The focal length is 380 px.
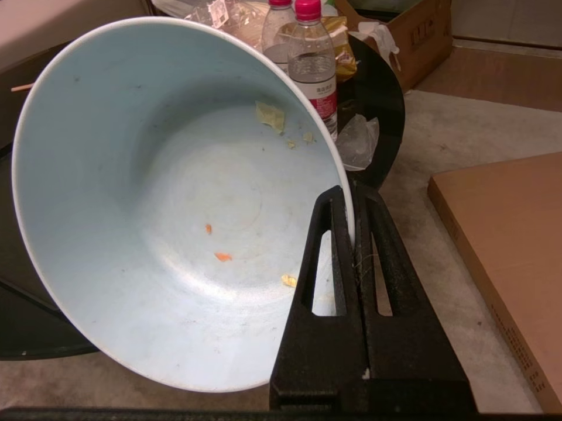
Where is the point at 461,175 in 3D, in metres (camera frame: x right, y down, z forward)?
(0.494, -0.097, 0.988)

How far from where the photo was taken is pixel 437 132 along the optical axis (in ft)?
4.038

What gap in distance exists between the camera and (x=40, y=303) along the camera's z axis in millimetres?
442

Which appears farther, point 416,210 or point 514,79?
point 514,79

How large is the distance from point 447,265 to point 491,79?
0.946 meters

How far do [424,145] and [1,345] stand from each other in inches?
44.86

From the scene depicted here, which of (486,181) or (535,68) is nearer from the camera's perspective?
(486,181)

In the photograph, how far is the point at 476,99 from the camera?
1.329m

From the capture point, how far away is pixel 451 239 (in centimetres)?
92.2

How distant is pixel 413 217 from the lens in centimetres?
100.2

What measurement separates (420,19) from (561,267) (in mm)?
975

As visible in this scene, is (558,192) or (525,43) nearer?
(558,192)

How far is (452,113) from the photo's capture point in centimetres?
128.9

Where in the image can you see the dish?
[175,205]

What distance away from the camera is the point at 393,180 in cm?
110.2

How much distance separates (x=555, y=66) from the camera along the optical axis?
4.619 ft

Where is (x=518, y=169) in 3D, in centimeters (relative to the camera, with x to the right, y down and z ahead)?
(64.5, -11.1, 96.2)

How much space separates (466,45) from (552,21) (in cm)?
47.7
